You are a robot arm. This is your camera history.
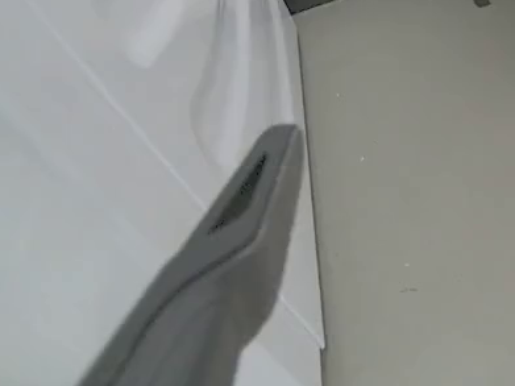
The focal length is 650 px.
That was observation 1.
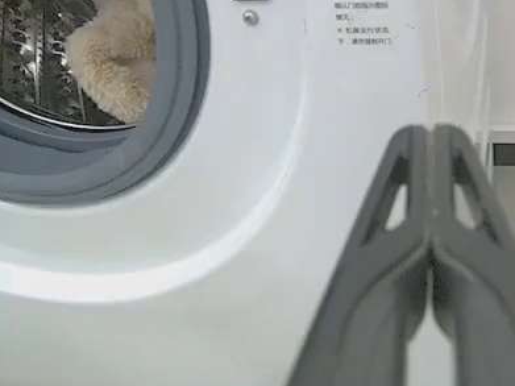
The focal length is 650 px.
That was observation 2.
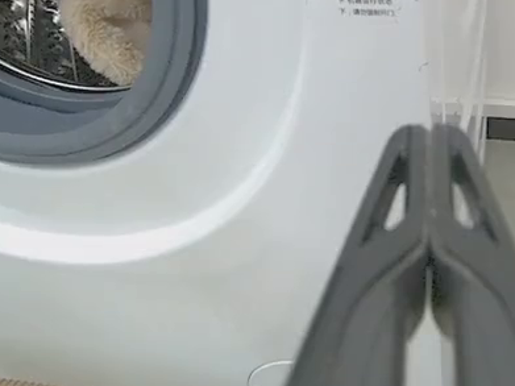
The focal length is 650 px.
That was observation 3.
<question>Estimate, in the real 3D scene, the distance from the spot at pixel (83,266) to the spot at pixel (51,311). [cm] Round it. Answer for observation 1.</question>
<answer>4</answer>
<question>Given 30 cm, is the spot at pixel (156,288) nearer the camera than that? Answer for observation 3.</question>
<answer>no</answer>
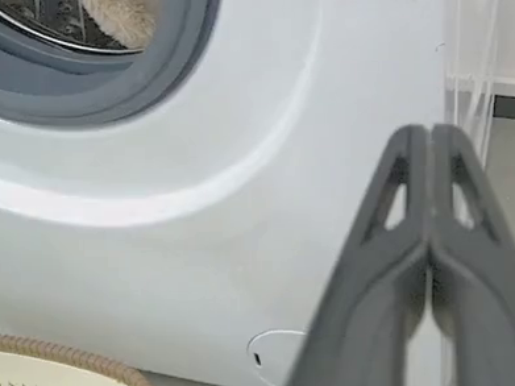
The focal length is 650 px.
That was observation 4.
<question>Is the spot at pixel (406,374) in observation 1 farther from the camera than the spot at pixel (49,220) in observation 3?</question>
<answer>no</answer>
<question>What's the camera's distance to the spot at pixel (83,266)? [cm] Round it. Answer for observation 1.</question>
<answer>32</answer>
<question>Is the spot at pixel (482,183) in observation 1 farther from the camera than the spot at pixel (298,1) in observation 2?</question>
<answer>yes</answer>
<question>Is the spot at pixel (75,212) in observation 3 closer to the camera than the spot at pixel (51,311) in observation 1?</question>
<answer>no</answer>
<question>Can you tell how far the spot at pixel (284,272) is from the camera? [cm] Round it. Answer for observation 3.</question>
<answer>48</answer>
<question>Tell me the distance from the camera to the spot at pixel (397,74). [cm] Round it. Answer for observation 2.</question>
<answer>34</answer>
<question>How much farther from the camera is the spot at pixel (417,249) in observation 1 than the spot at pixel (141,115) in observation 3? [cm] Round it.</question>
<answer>8</answer>
